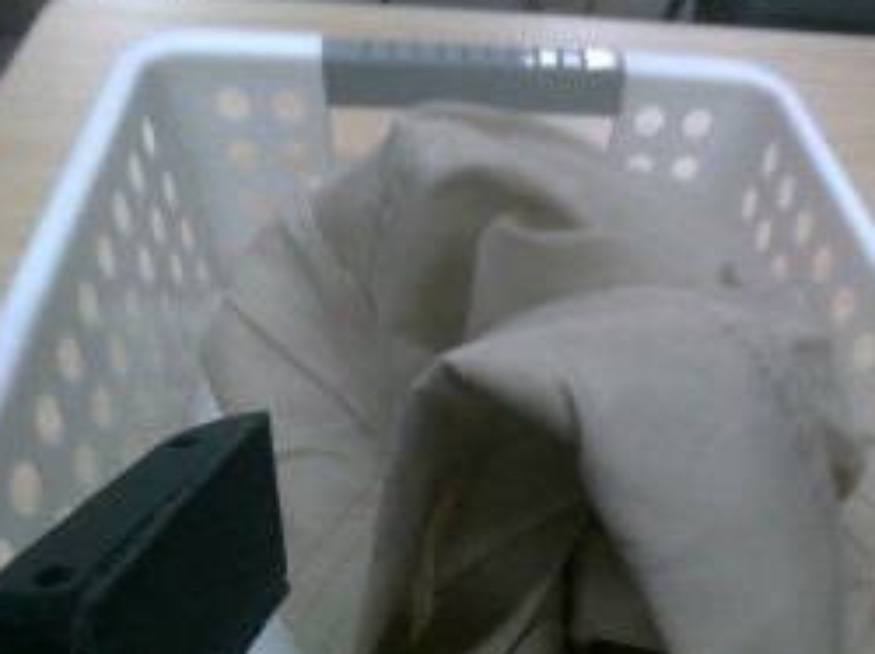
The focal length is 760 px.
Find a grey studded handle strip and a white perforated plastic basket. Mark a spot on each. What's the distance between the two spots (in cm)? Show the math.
Grey studded handle strip: at (386, 71), depth ≈ 19.9 cm
White perforated plastic basket: at (229, 106), depth ≈ 20.0 cm
Difference in the image plane ≈ 4.3 cm
Depth difference = 20.0 - 19.9 = 0.1 cm
Straight-line distance = √(difference in the image plane² + depth difference²) = √(4.3² + 0.1²) = 4.3 cm
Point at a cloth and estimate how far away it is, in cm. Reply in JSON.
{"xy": [530, 358], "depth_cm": 7.4}
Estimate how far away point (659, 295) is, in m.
0.09
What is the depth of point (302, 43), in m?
0.20
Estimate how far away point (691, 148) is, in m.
0.22
